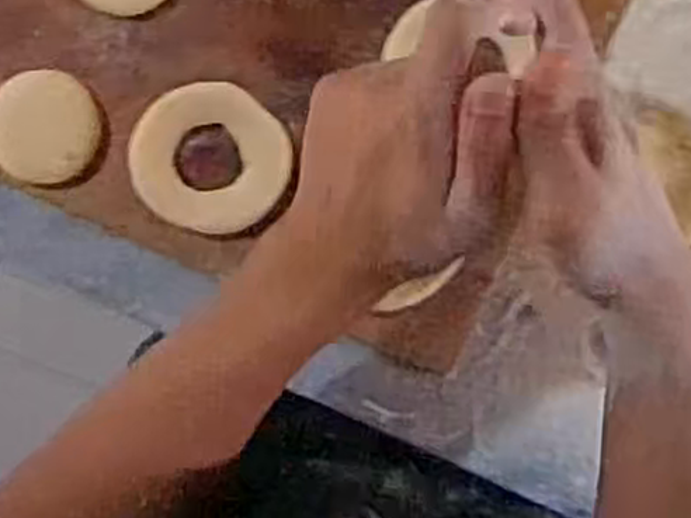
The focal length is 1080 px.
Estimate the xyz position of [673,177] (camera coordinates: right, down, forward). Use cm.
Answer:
(16.7, -4.2, 57.6)

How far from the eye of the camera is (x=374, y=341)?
0.586 meters

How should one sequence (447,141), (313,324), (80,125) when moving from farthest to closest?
1. (80,125)
2. (313,324)
3. (447,141)

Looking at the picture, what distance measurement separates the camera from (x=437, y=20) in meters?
0.401

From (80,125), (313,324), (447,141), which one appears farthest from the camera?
(80,125)

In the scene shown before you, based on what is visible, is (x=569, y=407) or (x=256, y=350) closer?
(x=256, y=350)

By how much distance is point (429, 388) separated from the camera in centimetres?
58.5

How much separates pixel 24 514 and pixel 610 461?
250 mm

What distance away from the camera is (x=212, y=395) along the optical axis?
18.82 inches

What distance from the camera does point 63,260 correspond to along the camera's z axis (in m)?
0.583

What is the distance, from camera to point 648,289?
43.3cm

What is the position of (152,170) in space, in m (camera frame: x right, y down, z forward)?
(-0.104, -0.048, 0.572)

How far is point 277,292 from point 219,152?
0.131 m

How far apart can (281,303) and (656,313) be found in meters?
0.151

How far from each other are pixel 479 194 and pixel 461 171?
0.036 ft

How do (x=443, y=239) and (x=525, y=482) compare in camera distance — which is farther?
(x=525, y=482)

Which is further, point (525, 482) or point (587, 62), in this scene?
point (525, 482)

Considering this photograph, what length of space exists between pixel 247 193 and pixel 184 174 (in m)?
0.035

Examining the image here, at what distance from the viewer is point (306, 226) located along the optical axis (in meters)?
0.460

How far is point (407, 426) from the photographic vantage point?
58.8cm

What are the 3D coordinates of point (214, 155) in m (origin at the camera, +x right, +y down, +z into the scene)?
(-0.070, -0.056, 0.574)

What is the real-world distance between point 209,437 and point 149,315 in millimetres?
126

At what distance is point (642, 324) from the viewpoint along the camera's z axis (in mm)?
440
